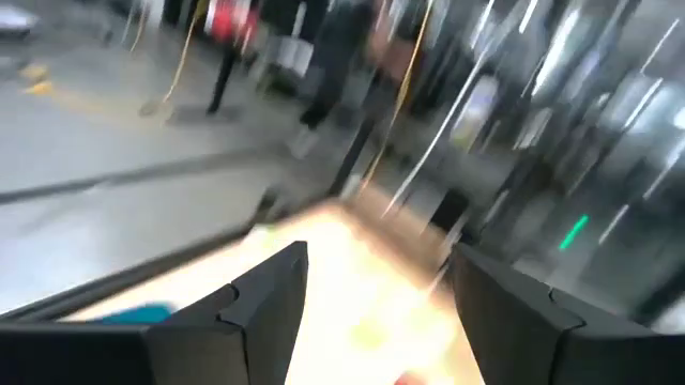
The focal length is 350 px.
Input: From where this photo was taken, how far away is pixel (127,62)?
Output: 307 cm
Input: From where this photo was taken, how far away is pixel (112,27)?
Output: 356 cm
Input: From where this photo was taken, how far away is pixel (500,273)?
Output: 8 cm
Input: From where this photo was taken, how far away is pixel (106,225)?
Output: 156 cm
Input: From where this photo was taken, how far away is pixel (66,114)?
Output: 210 cm
